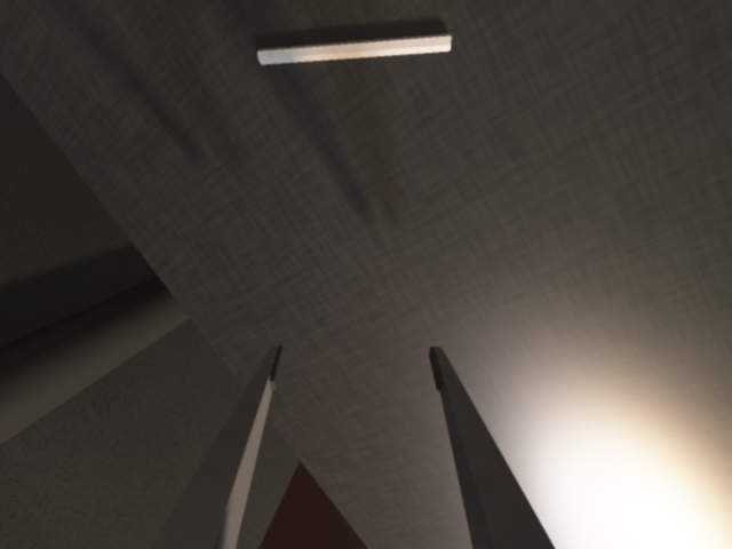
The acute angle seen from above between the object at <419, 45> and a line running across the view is 1 deg.
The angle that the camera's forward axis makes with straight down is 24 deg.
